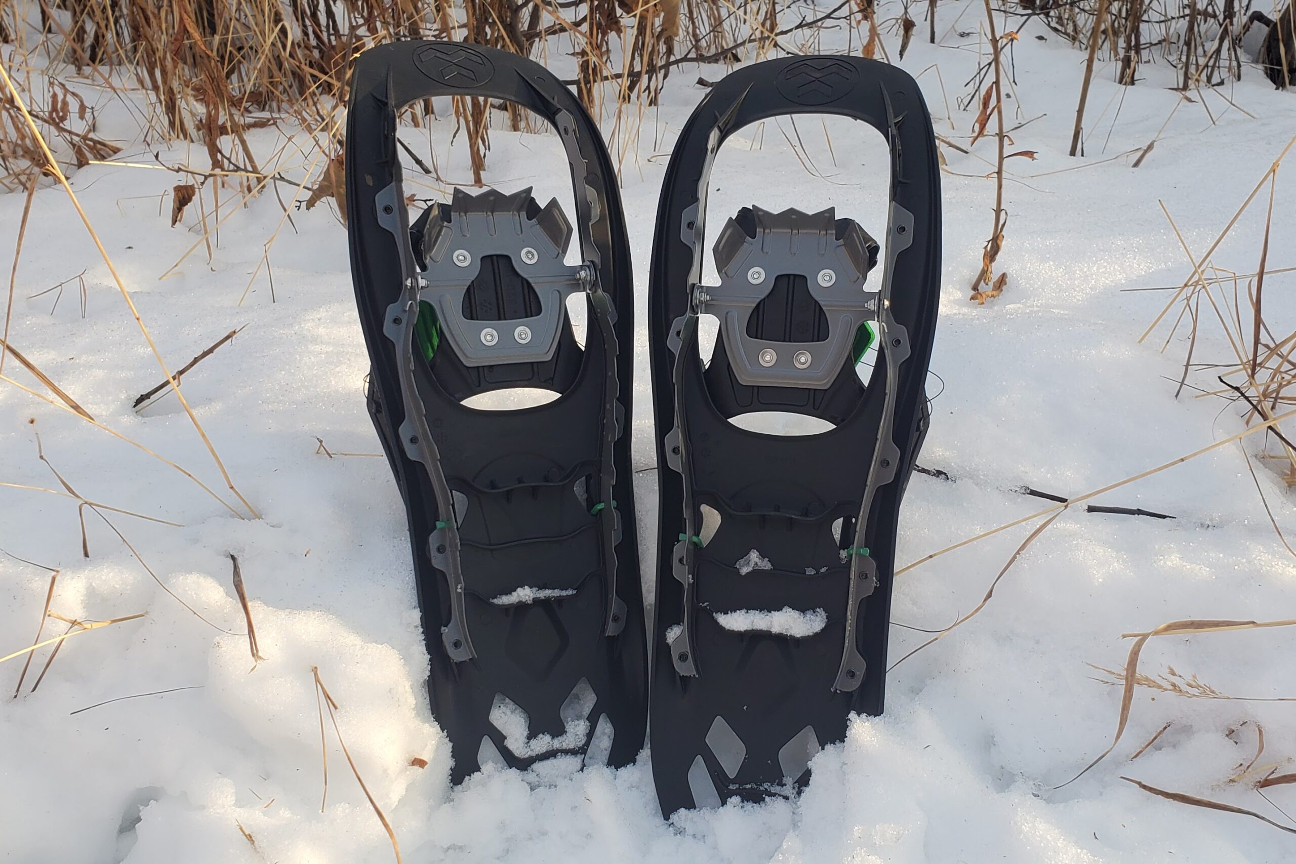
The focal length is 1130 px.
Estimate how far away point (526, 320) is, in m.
0.880
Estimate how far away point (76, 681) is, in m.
0.783
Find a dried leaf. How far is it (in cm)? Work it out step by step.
Location: (1133, 670)
Endpoints: (1055, 786), (1206, 621)
Apparent span = sqrt((1206 - 1055)^2 + (786 - 621)^2) = 224 px
Actual span: about 14.1 cm
Depth = focal length * actual span / apparent span = 1130 * 14.1 / 224 = 71.1 cm
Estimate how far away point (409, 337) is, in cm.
84.9
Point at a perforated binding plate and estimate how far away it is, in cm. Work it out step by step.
Location: (792, 257)
Endpoints: (771, 383), (808, 214)
Apparent span = sqrt((808 - 771)^2 + (383 - 214)^2) = 173 px
Actual span: about 13.3 cm
Depth = focal length * actual span / apparent span = 1130 * 13.3 / 173 = 86.9 cm
